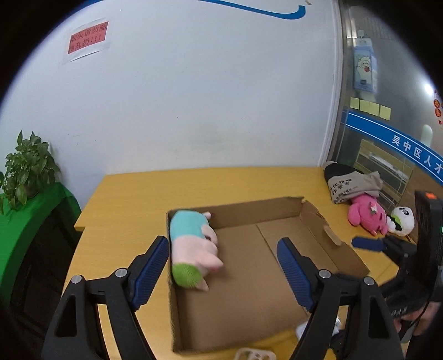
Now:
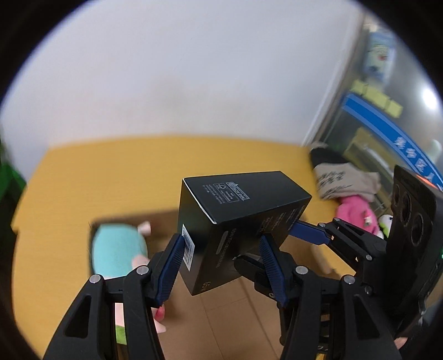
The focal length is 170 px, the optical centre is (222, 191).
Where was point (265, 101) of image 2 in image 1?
[280, 134]
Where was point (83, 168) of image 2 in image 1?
[144, 189]
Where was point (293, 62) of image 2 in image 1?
[296, 97]
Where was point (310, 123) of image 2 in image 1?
[322, 146]
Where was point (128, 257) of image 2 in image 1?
[198, 225]
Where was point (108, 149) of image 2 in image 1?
[163, 178]
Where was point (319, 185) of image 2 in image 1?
[332, 193]
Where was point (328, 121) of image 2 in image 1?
[336, 141]
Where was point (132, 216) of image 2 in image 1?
[197, 208]
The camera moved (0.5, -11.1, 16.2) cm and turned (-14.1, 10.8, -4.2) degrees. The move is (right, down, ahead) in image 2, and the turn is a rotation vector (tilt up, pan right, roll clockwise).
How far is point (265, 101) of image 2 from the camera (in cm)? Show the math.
In image 1: (280, 134)
Lens distortion: too large to triangulate
Depth by eye ≈ 65.6 cm
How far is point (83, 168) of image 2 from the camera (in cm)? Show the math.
In image 1: (144, 189)
Lens distortion: too large to triangulate
Depth by eye ≈ 39.7 cm
